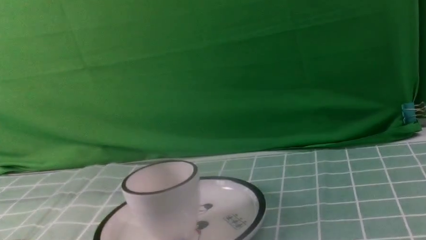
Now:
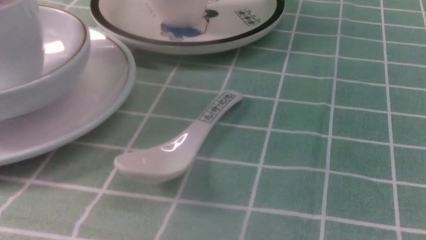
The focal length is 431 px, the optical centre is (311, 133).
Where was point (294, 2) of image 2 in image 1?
[275, 196]
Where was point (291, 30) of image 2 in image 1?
[275, 225]
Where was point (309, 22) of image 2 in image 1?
[291, 212]
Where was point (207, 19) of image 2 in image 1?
[199, 231]
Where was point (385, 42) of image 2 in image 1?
[362, 219]
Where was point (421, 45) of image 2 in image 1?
[395, 216]
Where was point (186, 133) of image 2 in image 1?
out of view
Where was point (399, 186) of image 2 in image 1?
out of view
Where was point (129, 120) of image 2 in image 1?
out of view
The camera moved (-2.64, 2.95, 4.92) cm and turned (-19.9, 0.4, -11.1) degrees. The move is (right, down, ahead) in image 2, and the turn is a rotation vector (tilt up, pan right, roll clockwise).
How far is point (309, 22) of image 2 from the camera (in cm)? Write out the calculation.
Same point in image 1: (291, 212)
Lens distortion: small
Without the rotation = (291, 212) rotated by (19.9, -0.4, 11.1) degrees = (288, 56)
Disparity in y = 56 - 22 = 34 px
Pixels from centre = 56 - 133 = -77 px
Depth = (focal length * move down - pixels from centre * move ahead) / disparity = (431 * 2.95 - (-77) * 4.92) / 34 = (1271.45 - (-378.84)) / 34 = 1650.29 / 34 = 48.5 cm
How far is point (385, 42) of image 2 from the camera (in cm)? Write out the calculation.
Same point in image 1: (362, 219)
Lens distortion: small
Without the rotation = (362, 219) rotated by (19.9, -0.4, 11.1) degrees = (356, 76)
Disparity in y = 76 - 42 = 34 px
Pixels from centre = 76 - 133 = -57 px
Depth = (focal length * move down - pixels from centre * move ahead) / disparity = (431 * 2.95 - (-57) * 4.92) / 34 = (1271.45 - (-280.44)) / 34 = 1551.89 / 34 = 45.6 cm
